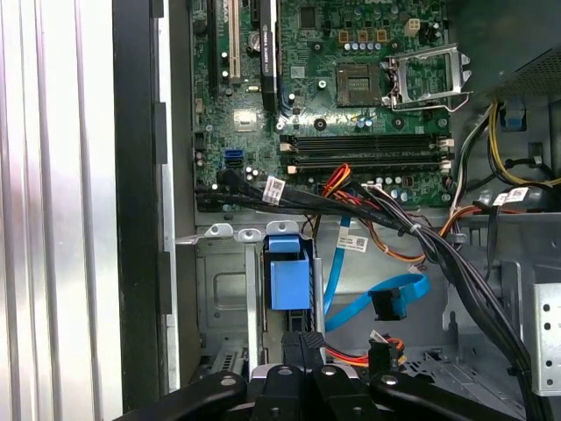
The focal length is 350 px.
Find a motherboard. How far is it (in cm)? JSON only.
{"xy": [294, 81], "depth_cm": 33.2}
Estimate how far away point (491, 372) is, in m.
0.286
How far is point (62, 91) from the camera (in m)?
0.346
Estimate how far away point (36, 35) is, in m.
0.346
